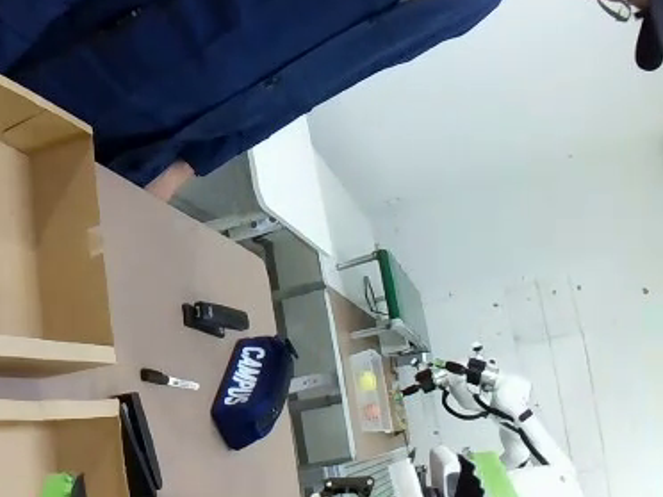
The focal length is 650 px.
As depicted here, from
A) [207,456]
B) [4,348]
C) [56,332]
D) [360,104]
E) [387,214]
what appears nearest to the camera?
[4,348]

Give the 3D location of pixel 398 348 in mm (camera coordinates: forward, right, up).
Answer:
(2365, 251, -364)

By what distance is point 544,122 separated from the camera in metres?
3.346

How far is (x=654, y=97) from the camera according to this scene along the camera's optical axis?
10.367ft

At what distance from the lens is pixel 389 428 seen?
2.059 metres

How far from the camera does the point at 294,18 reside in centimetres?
68.9

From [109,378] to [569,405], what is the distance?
313.7 cm

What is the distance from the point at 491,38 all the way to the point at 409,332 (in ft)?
4.613

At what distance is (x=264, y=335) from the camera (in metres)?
1.164

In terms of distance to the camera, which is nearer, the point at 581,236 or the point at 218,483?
the point at 218,483

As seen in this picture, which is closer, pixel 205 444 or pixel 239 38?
pixel 239 38

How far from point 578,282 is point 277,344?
280.5 cm

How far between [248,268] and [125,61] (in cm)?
54.5

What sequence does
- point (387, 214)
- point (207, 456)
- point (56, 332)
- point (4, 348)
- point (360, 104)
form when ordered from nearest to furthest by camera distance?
point (4, 348)
point (56, 332)
point (207, 456)
point (360, 104)
point (387, 214)

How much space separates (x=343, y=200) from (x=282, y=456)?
134.5 cm

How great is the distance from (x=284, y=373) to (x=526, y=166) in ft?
9.852

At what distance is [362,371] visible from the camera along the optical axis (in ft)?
6.649

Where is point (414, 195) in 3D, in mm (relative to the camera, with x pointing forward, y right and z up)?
(3832, 496, 321)

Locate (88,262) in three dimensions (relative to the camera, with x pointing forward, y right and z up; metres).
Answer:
(0.592, -0.233, -0.011)

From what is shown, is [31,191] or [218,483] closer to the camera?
[31,191]

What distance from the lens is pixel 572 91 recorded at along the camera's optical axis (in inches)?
122.89

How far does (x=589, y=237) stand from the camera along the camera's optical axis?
349.7 centimetres

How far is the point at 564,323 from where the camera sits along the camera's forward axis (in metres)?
3.420
